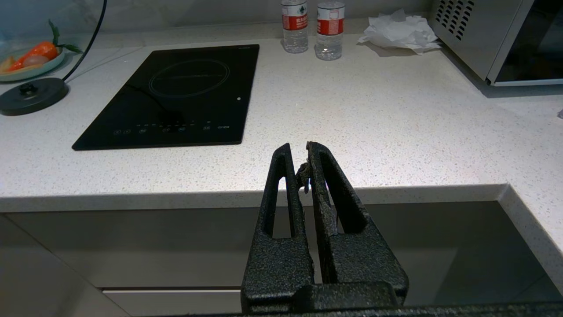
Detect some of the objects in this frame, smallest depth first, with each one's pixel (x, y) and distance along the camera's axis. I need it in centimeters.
silver microwave oven: [504, 42]; 49.1 cm
black induction cooktop: [199, 96]; 61.5 cm
clear plastic water bottle: [330, 13]; 64.1 cm
crumpled white plastic bag: [396, 30]; 73.6 cm
clear plastic water bottle: [295, 40]; 73.8 cm
light green plate: [49, 66]; 75.5 cm
orange carrot: [48, 49]; 78.5 cm

